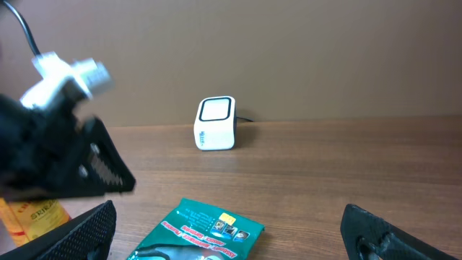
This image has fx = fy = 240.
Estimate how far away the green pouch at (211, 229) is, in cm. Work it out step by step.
Real span ~ 14.6 cm
Endpoints: (154, 229), (263, 229)
Apparent span = 263 - 154 = 109 px
Depth = focal length * real span / apparent span = 240 * 14.6 / 109 = 32.1 cm
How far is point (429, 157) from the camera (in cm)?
40.4
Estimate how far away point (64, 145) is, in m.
0.17
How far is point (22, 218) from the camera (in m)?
0.27
